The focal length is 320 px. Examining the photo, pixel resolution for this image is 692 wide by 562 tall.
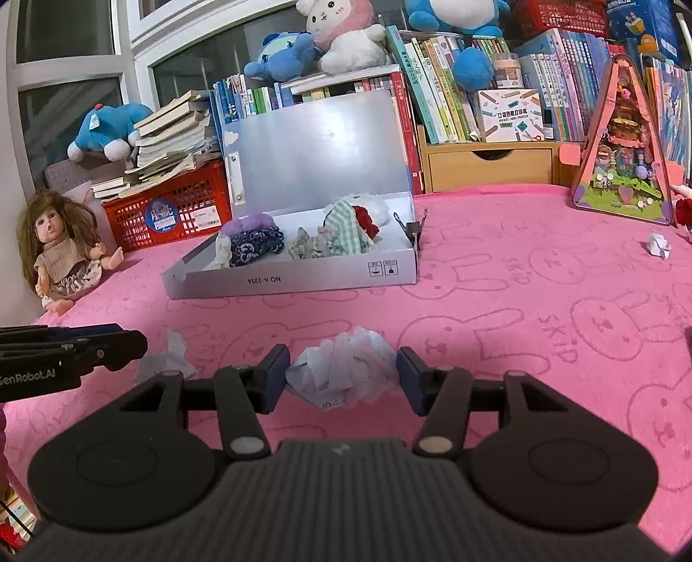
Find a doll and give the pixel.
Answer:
(58, 251)

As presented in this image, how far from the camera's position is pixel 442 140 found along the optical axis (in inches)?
21.76

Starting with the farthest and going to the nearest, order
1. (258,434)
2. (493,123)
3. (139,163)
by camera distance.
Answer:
(139,163), (493,123), (258,434)

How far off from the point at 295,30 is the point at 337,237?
0.689 m

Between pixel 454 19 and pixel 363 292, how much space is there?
550mm

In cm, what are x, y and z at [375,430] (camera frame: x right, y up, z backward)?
(1.8, -8.6, -16.1)

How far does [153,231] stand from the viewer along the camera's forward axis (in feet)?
2.115

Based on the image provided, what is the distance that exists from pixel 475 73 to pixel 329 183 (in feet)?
1.062

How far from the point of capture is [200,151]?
0.501m

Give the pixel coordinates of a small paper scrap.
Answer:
(658, 245)

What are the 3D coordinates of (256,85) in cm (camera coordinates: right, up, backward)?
(-16.5, 36.6, -53.1)

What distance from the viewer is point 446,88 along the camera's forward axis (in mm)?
505

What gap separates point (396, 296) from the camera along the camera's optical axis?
0.279 meters

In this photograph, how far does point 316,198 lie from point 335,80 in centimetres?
22.1

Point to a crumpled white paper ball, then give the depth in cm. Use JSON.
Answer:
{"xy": [344, 375], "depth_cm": 12.9}

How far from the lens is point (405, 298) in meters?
0.275

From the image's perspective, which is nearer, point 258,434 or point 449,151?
point 258,434

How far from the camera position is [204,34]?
0.622 metres

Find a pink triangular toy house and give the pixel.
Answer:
(623,156)

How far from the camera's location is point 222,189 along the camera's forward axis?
57.0 cm

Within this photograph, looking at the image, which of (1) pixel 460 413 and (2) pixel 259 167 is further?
(2) pixel 259 167
